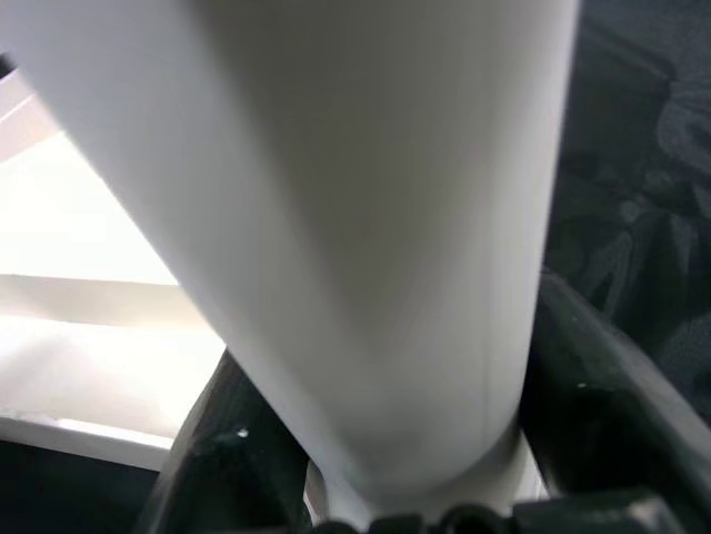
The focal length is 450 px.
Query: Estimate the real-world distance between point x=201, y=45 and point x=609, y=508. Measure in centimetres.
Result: Roughly 6.6 centimetres.
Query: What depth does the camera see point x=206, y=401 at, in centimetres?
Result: Roughly 6.6 centimetres.
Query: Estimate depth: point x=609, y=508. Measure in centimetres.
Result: Roughly 5.2 centimetres.
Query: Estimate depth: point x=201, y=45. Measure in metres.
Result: Roughly 0.040 metres.
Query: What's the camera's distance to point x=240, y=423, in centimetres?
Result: Roughly 6.0 centimetres.
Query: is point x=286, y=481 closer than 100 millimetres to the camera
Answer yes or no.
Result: Yes.
